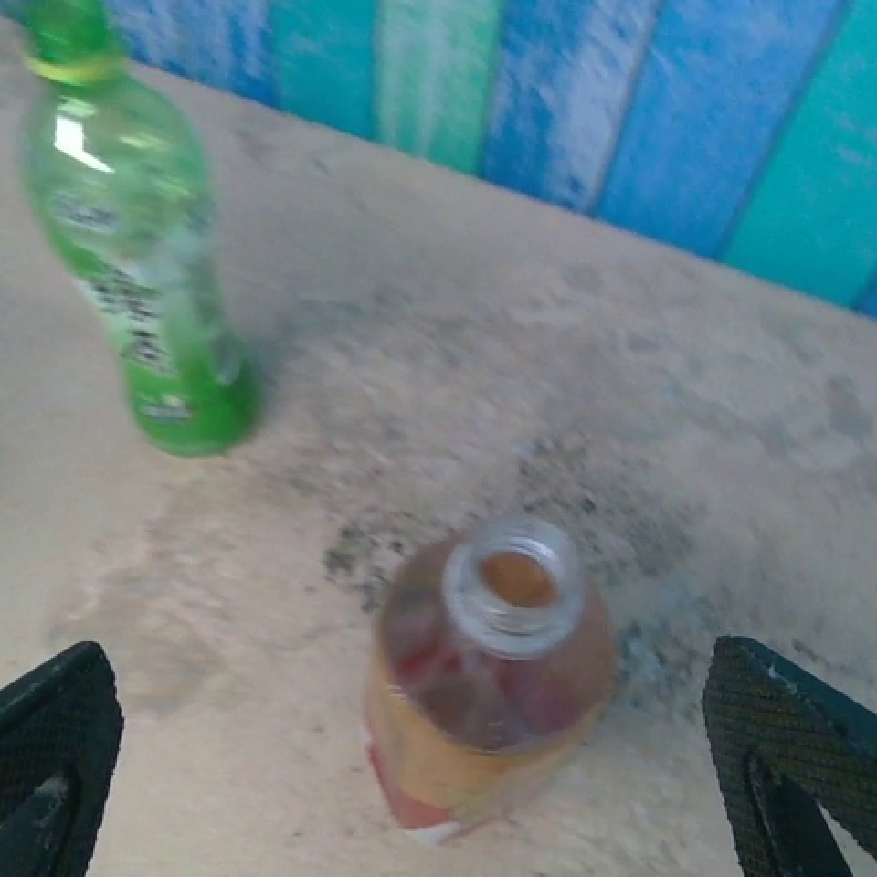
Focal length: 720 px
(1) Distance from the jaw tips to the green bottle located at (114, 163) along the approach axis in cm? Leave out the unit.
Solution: 19.3
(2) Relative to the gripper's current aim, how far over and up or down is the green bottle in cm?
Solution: left: 10.4 / up: 4.2
